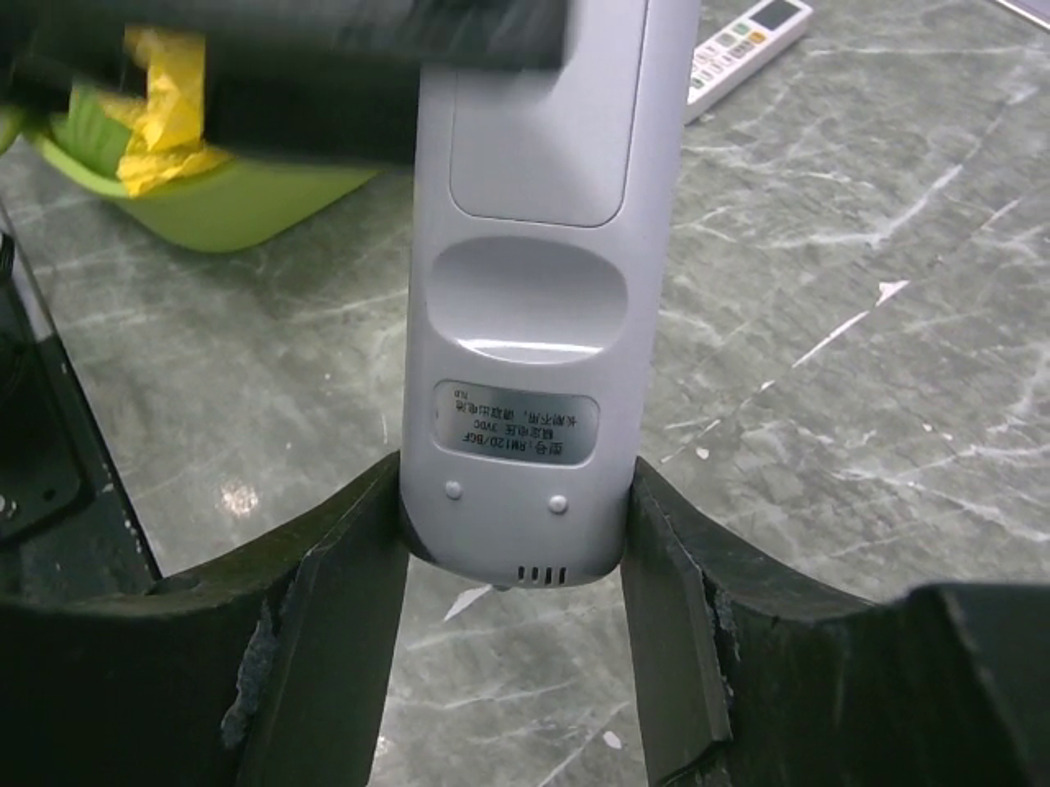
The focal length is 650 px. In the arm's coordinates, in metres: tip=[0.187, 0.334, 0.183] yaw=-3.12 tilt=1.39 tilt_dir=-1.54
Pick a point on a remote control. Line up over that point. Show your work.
Remote control: at (524, 327)
Spot straight below the gripper: (514, 469)
Offset right in the picture ≈ 0.005 m
Offset up in the picture ≈ 0.005 m
Picture right, in the arm's axes = (cos(yaw), sin(yaw)) = (cos(-3.12), sin(-3.12)) = (-1.000, -0.022)
Picture up, in the arm's axes = (-sin(yaw), cos(yaw)) = (0.022, -1.000)
Move = offset right × picture right + offset up × picture up = 0.005 × (-1.000, -0.022) + 0.005 × (0.022, -1.000) = (-0.005, -0.005) m
Target = tip + move = (0.187, 0.334) + (-0.005, -0.005) = (0.182, 0.329) m
Distance to move = √((-0.005)² + (-0.005)²) = 0.007 m
Lined up already (within 0.02 m)? 0.007 < 0.02, so yes
